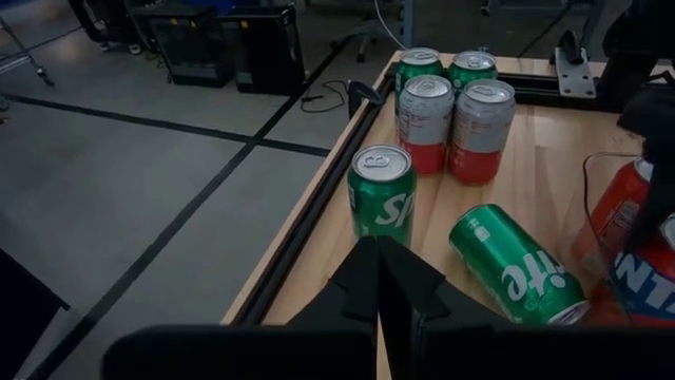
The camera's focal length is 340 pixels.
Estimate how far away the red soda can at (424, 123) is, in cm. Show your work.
True size ≈ 6.0 cm
Opposite edges: (399, 120), (448, 127)
Size in the image = √((448 - 399)² + (127 - 120)²) = 49 px
Depth = focal length · true size / size in the image = 340 · 6.0 / 49 = 41.6 cm
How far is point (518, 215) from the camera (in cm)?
40.8
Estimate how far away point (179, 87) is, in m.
2.821
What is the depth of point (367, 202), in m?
0.312
